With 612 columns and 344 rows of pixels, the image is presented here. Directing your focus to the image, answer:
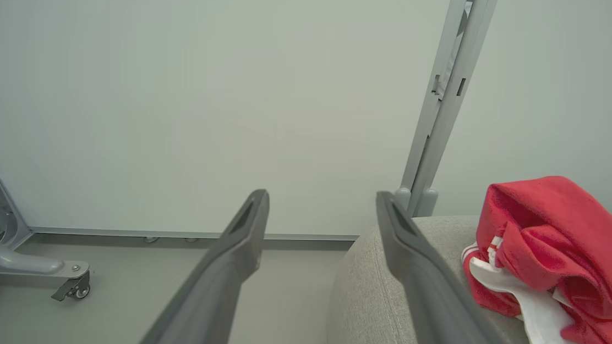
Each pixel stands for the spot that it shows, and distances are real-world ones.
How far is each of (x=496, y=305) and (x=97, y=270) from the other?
33.27 inches

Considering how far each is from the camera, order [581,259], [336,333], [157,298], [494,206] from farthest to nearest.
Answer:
[157,298] → [336,333] → [494,206] → [581,259]

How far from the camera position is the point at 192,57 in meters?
0.502

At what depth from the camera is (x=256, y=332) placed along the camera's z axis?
22.28 inches

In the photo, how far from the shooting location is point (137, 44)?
1.595 ft

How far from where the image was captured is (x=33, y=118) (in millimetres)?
546

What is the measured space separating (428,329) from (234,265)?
0.054 metres

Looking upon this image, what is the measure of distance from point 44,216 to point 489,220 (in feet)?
3.081

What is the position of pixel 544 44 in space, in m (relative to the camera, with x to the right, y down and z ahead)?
(0.461, -0.247, 0.497)

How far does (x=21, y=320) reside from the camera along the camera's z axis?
553 mm

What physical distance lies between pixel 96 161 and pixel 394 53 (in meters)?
0.674

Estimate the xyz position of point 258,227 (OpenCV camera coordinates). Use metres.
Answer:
(-0.017, 0.020, 0.095)

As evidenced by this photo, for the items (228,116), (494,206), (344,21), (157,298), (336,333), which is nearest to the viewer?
(494,206)

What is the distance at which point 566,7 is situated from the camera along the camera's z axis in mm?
464

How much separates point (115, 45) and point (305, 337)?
26.66 inches

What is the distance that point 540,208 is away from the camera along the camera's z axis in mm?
216

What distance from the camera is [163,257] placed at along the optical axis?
72.6cm

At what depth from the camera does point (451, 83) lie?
0.539m

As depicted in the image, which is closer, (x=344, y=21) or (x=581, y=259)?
(x=581, y=259)

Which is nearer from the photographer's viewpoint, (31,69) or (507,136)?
(31,69)

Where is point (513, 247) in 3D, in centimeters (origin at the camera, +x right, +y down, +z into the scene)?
(16.5, 6.0, 20.6)

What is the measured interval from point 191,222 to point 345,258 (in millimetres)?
450

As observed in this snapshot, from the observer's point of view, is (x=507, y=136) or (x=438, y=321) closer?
(x=438, y=321)
